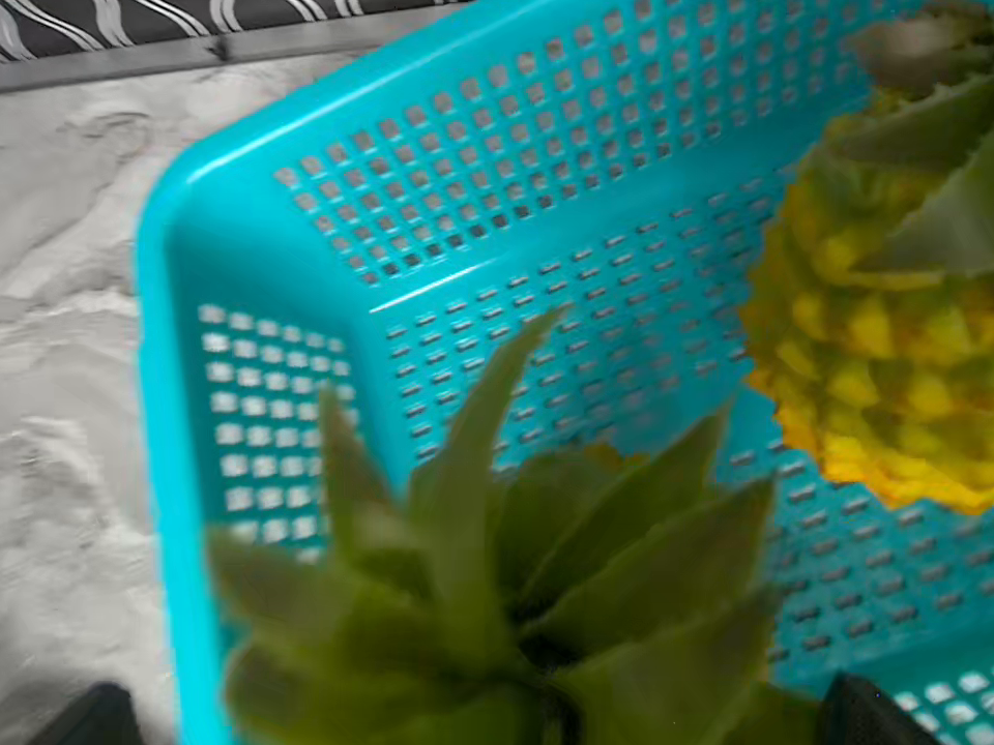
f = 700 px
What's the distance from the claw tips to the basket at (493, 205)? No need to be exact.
Something like 23 cm.
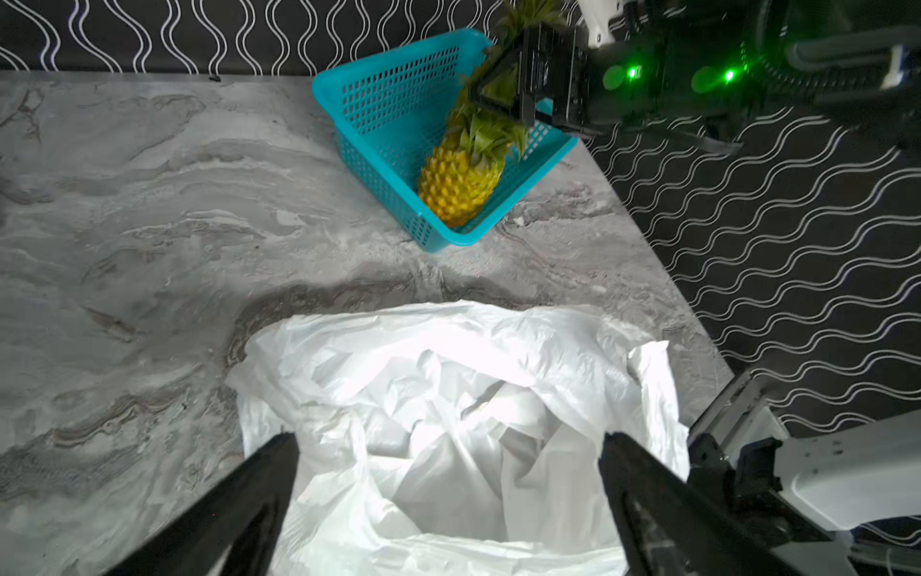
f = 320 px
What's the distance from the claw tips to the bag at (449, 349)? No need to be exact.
Something like 23 cm.
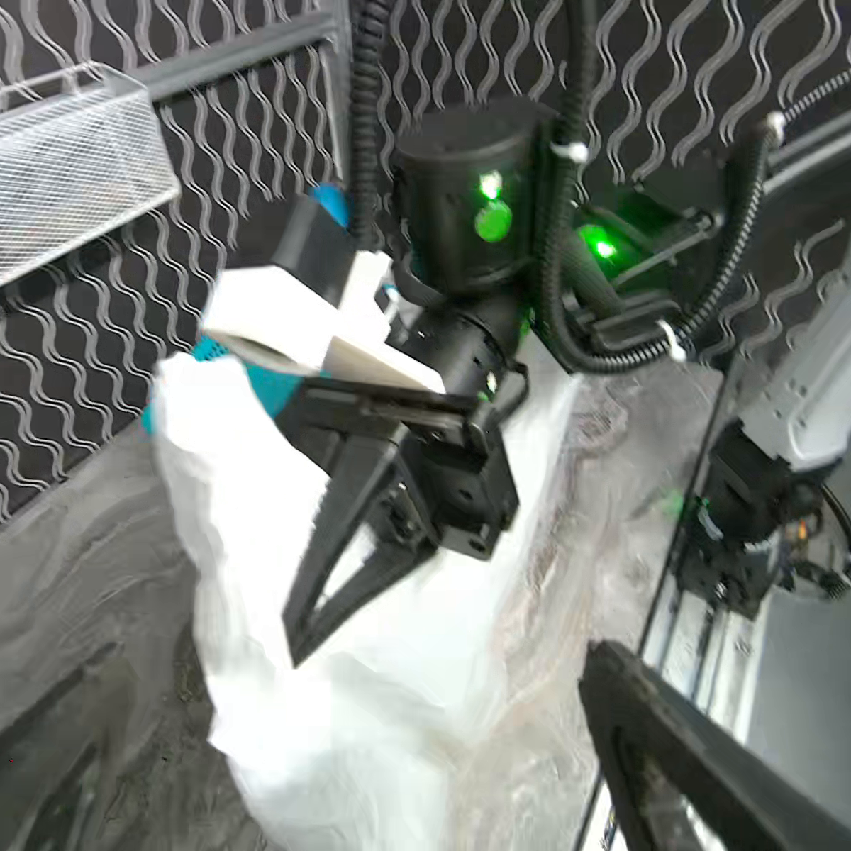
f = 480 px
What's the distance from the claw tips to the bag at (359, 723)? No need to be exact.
Something like 10 cm.
